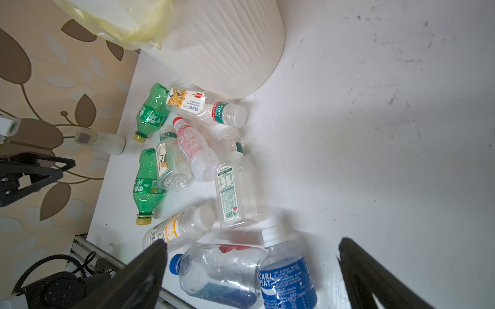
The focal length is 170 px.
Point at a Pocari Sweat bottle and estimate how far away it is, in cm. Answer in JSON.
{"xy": [287, 289], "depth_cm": 19.2}
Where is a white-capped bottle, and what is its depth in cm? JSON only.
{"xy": [188, 103], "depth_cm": 35.9}
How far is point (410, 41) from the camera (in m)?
0.24
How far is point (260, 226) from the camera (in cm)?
28.6
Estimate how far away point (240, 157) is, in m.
0.31
